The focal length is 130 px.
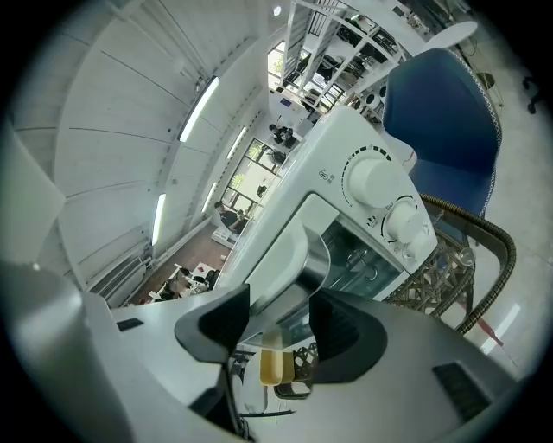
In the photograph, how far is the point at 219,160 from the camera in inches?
148.90

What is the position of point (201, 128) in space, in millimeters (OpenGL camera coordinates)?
(-1775, 2133, -2339)

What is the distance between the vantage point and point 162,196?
1.907 metres

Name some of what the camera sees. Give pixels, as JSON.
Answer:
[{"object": "door handle", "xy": [289, 259]}]

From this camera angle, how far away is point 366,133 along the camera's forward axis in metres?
0.076

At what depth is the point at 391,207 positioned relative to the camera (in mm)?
101

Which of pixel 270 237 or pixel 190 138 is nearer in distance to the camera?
pixel 270 237

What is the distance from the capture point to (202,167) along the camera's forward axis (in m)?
3.469

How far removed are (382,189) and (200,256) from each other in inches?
192.13

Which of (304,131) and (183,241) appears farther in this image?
(183,241)

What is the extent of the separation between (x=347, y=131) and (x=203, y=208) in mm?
5194

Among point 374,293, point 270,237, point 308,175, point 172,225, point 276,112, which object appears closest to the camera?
point 308,175

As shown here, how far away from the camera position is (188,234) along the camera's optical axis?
13.184 ft

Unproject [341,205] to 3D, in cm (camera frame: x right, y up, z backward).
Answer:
(5.0, 1.3, -9.9)

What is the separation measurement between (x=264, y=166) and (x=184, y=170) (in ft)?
9.017

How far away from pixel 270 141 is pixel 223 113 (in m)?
2.269

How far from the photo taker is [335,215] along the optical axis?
107 mm

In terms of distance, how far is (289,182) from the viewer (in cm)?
9.3
